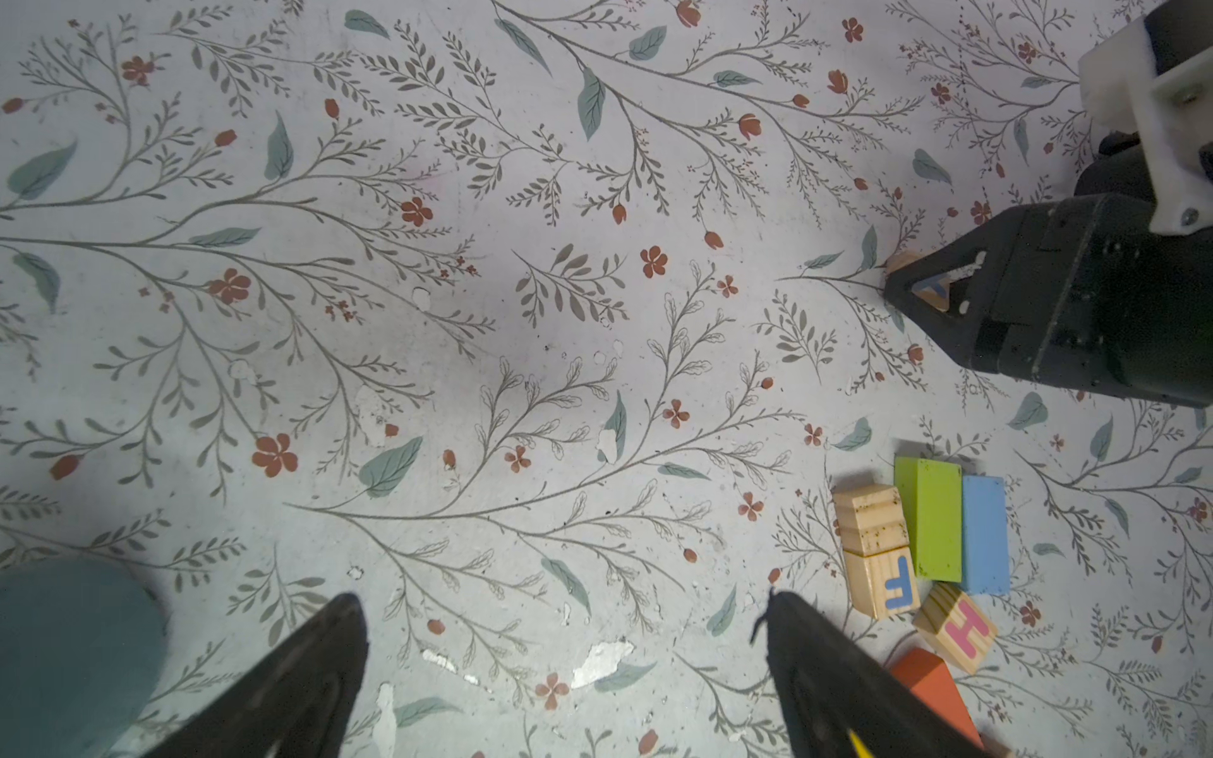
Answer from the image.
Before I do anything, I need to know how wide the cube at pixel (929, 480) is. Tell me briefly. Something like 33 millimeters.
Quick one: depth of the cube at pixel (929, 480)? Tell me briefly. Approximately 240 millimeters.
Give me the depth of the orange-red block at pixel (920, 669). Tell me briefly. Around 230 millimeters.
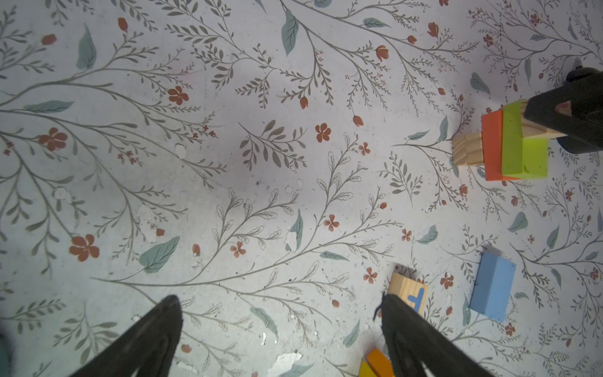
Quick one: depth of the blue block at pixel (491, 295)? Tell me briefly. Approximately 220 millimeters.
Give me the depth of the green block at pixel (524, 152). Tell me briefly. Around 177 millimeters.
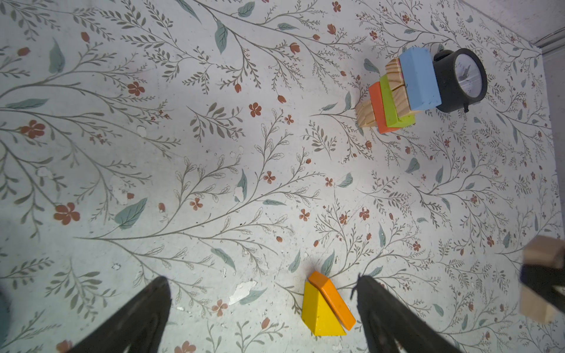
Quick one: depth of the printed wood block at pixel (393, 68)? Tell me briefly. Approximately 227 millimeters.
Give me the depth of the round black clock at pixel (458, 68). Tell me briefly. Around 332 millimeters.
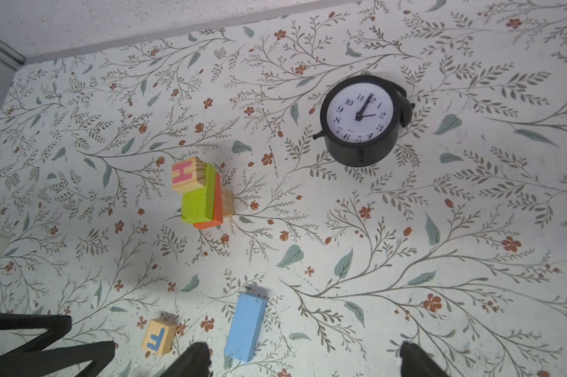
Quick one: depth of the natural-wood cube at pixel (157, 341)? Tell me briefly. Approximately 284 millimeters.
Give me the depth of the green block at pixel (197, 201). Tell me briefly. Around 264 millimeters.
